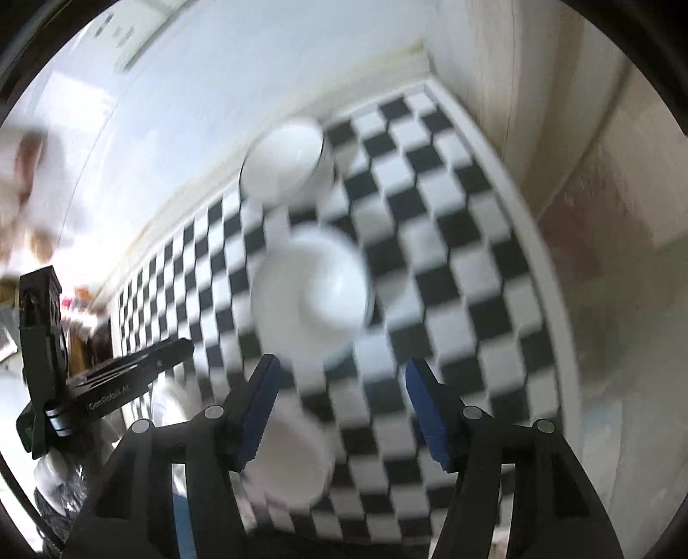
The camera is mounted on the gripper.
**Depth of the point at (408,279) from the viewer in mm?**
237

**Depth of the point at (226,102) from the viewer in mm?**
230

**Depth of the point at (237,314) from the viewer in mm?**
318

**Depth of the point at (244,507) from the viewer in mm?**
284

**Depth of the point at (244,496) from the viewer in mm?**
285

**Depth of the point at (277,147) from the viewer in mm?**
263

**Report the depth value at the point at (196,289). Answer in mm.**
360

